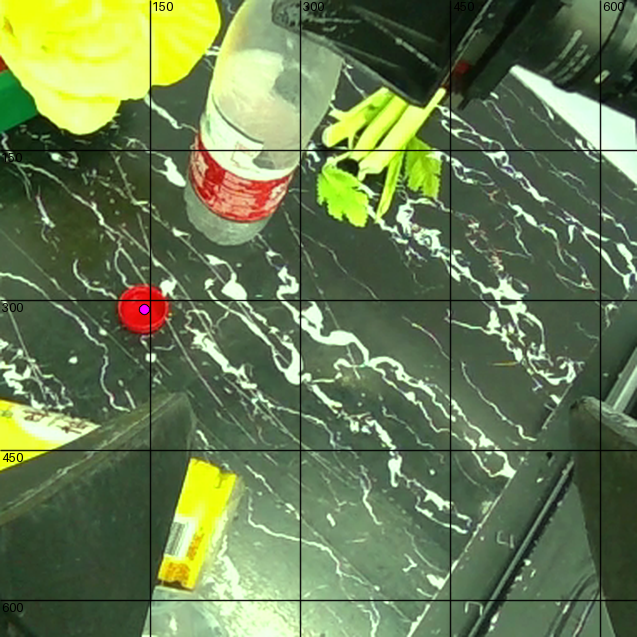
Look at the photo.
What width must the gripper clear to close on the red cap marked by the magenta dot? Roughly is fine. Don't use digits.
three centimetres
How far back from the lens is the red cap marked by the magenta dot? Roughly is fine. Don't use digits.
forty-five centimetres
